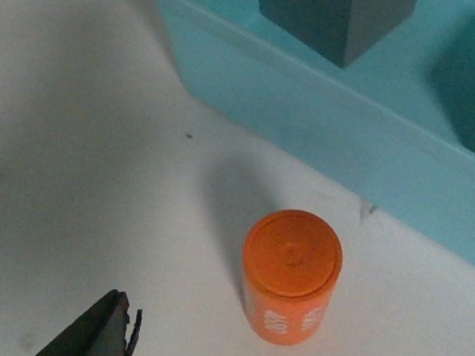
1. From fingertips to the box at (399, 126), what's the distance?
The fingertips are 170 mm from the box at (399, 126).
